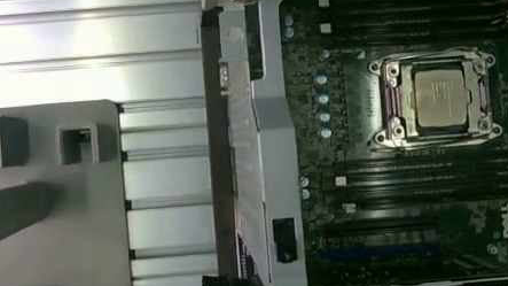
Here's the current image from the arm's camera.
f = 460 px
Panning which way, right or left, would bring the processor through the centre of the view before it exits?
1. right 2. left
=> 1
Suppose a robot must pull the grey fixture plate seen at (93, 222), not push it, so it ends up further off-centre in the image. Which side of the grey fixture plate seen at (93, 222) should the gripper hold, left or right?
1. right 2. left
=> 2
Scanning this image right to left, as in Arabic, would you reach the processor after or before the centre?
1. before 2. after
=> 1
